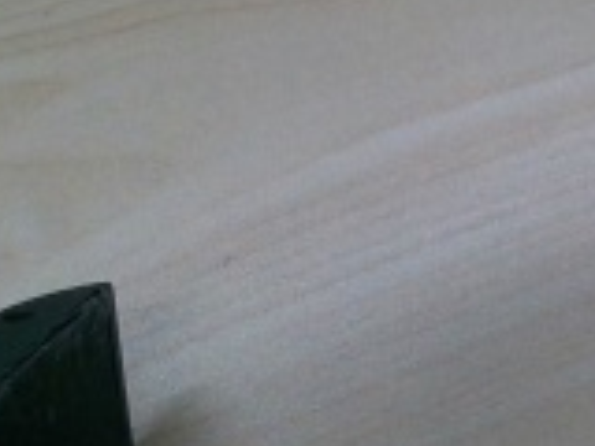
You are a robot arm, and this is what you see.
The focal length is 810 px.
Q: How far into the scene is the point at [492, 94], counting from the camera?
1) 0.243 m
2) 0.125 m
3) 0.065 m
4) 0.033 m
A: 2
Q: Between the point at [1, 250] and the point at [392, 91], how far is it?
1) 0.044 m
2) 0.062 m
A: 2
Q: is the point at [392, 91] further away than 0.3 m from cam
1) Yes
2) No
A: 2
